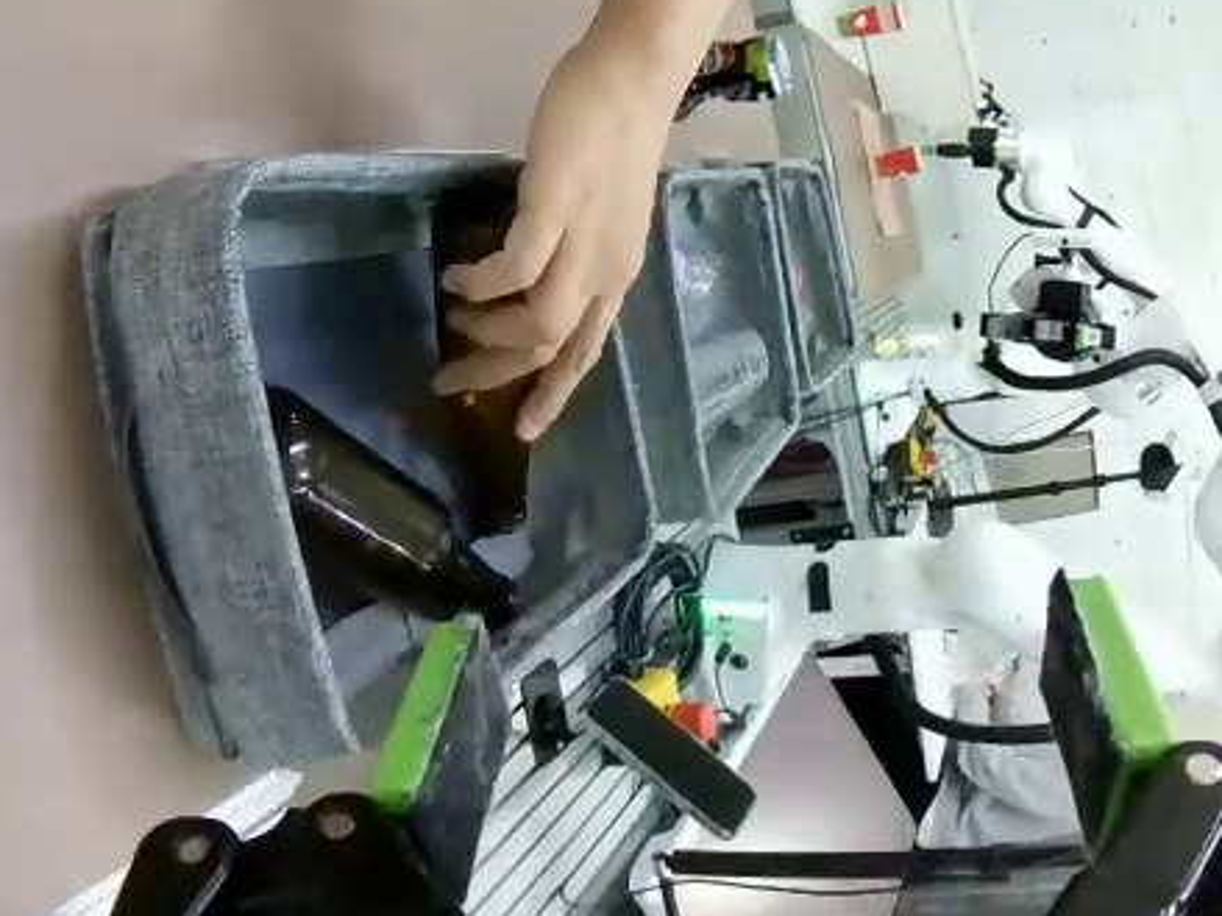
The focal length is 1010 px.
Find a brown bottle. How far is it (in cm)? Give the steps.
Location: (368, 522)
Opposite edges: (338, 574), (408, 478)
Size in pixels = sqrt((408 - 338)^2 + (574 - 478)^2) = 119 px
Actual size ≈ 5.1 cm
Distance from the camera = focal length * actual size / size in pixels = 1010 * 5.1 / 119 = 43.3 cm
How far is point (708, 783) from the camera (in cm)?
77.7
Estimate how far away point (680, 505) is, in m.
0.601
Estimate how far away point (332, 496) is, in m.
0.384
